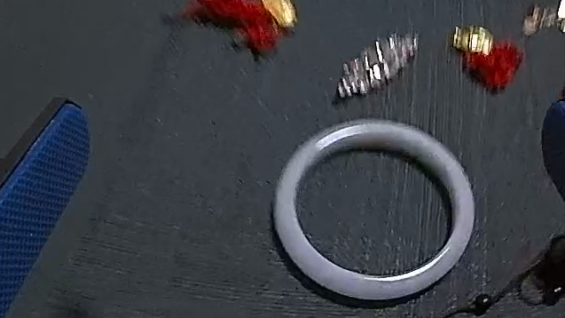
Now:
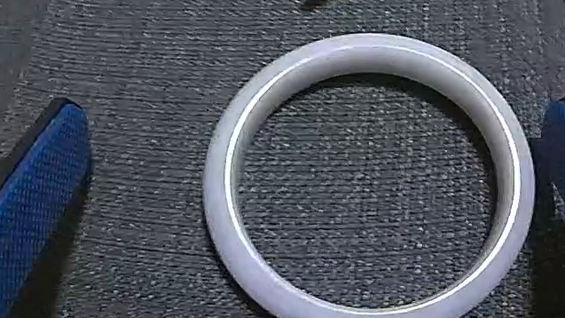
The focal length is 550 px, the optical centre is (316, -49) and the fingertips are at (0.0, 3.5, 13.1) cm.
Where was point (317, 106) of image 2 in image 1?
[340, 166]
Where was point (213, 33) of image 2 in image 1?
[274, 116]
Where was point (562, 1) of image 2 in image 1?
[504, 108]
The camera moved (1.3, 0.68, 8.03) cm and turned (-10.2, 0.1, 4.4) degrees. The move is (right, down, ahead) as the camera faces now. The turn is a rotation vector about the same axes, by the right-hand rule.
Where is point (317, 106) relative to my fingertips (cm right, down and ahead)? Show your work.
Same point in image 1: (340, 166)
Lens distortion: too large to triangulate
Depth by eye ≈ 12.4 cm
Right of the camera = (x - centre x) · depth / focal length = (317 - 316) · 12.4 / 550 = 0.0 cm
Down from the camera = (y - centre y) · depth / focal length = (106 - (-49)) · 12.4 / 550 = 3.5 cm
Offset = (right, down, depth) - fingertips = (0.0, 3.5, 12.4) - (0.0, 3.5, 13.1) = (0.0, 0.0, -0.7) cm
Between the fingers? yes
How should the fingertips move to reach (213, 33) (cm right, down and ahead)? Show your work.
Same point in image 1: (274, 116)
Lens distortion: small
Without the rotation = (274, 116) rotated by (10.2, -0.1, -4.4) degrees = (283, 16)
Parallax in x = 283 - 213 = 70 px
Pixels from centre = 283 - 316 = -33 px
Depth = (focal length · move right - pixels from centre · move ahead) / parallax = (550 · 1.3 - (-33) · 8.03) / 70 = (715 - (-264.99)) / 70 = 979.99 / 70 = 14.0 cm
Right of the camera = (x - centre x) · depth / focal length = (213 - 316) · 14.0 / 550 = -2.6 cm
Down from the camera = (y - centre y) · depth / focal length = (33 - (-49)) · 14.0 / 550 = 2.1 cm
Offset = (right, down, depth) - fingertips = (-2.6, 2.1, 14.0) - (0.0, 3.5, 13.1) = (-2.6, -1.4, 0.9) cm
Between the fingers? maybe
